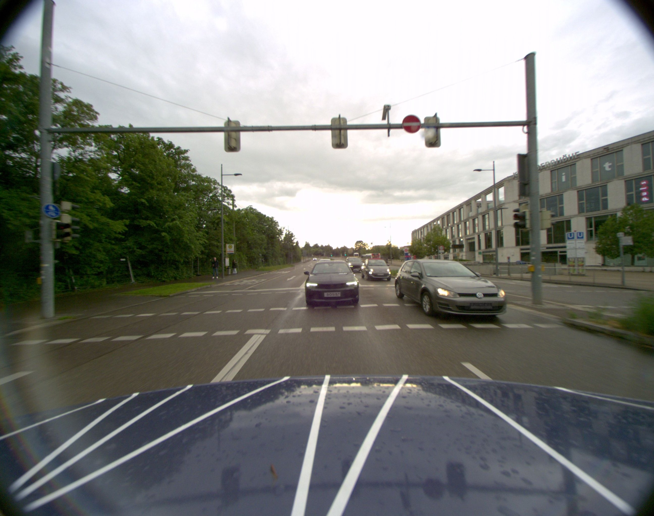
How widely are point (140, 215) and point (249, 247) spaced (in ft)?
90.6

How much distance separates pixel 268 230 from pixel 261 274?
27424mm

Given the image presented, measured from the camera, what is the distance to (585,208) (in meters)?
32.1

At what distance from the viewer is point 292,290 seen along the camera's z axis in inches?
494

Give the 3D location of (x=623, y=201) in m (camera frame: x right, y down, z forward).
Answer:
(37.16, -7.48, 28.88)

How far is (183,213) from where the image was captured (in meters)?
18.1

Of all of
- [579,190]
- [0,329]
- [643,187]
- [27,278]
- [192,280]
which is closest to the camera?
[0,329]

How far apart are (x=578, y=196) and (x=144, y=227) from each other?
171 ft

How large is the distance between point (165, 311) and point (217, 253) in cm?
1866

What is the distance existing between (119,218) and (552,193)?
53.8m

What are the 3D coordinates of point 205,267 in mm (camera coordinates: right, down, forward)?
(-13562, 737, 25269)

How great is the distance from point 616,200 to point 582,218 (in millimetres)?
3546

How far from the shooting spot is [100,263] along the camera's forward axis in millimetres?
13695

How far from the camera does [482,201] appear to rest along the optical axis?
48670mm

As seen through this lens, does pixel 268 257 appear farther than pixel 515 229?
Yes

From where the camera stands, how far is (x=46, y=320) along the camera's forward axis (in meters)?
6.88

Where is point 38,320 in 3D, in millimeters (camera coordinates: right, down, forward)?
(-9098, 1871, 7208)

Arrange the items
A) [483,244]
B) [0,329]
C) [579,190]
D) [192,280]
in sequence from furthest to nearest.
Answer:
1. [483,244]
2. [579,190]
3. [192,280]
4. [0,329]

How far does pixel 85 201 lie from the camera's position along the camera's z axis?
11.1m

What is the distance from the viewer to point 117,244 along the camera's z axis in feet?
50.2

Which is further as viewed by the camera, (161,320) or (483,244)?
(483,244)

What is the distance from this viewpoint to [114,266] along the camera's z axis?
578 inches

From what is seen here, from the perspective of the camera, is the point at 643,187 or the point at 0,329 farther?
the point at 643,187
